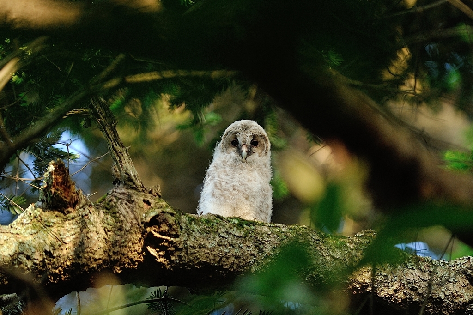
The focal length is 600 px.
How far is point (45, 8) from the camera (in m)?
0.72
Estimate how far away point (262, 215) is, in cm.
148.7
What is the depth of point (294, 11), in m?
0.68
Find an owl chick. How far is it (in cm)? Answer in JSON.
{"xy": [239, 174], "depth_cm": 154.2}
